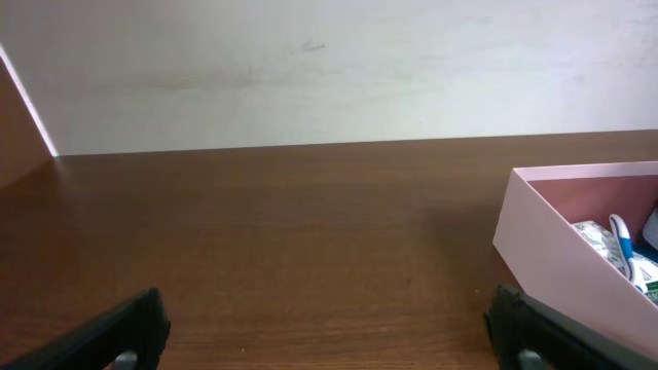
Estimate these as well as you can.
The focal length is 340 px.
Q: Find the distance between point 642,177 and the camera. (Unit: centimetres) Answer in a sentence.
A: The estimated depth of point 642,177 from the camera is 31.8 centimeters.
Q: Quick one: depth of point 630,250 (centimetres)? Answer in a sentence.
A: The distance from the camera to point 630,250 is 28.9 centimeters.
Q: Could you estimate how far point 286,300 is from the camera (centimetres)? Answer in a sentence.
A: The depth of point 286,300 is 31.0 centimeters.
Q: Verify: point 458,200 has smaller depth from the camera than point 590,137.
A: yes
